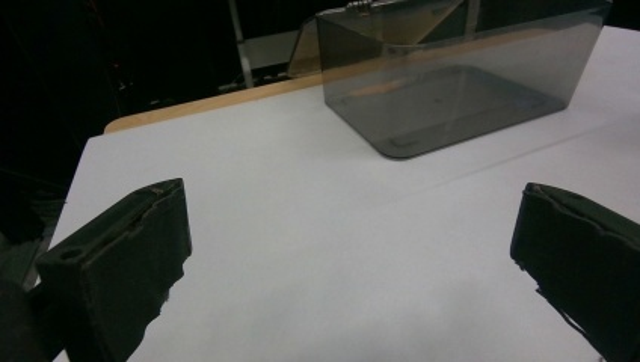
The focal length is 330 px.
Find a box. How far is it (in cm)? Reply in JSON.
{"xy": [424, 92], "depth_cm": 25.8}
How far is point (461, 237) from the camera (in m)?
0.22
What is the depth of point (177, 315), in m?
0.19
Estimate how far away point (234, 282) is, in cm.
20.3
